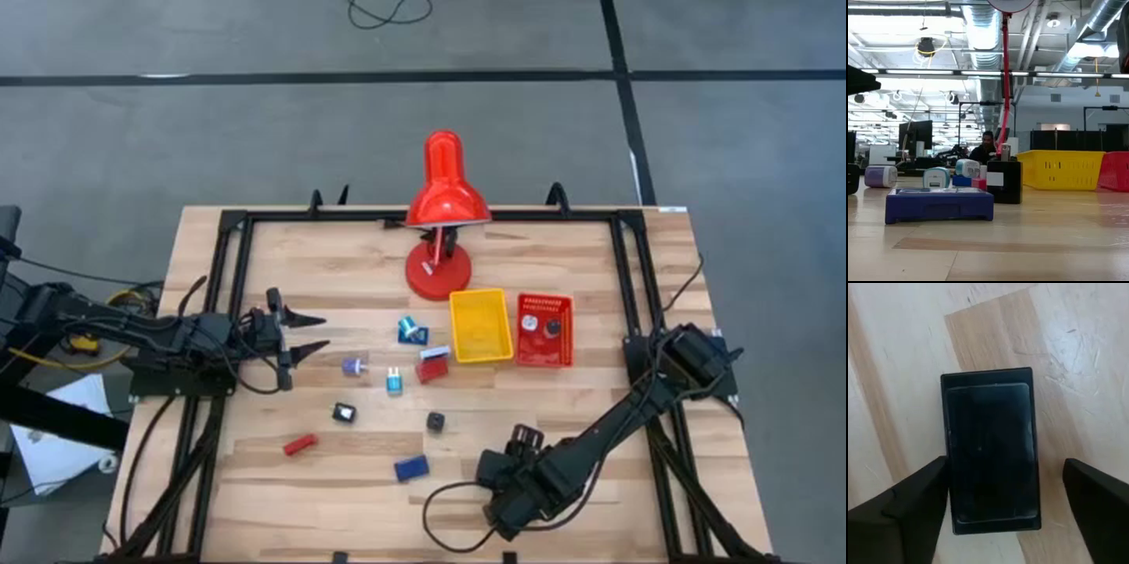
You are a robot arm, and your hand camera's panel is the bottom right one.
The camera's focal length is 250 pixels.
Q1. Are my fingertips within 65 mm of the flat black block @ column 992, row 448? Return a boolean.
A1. true

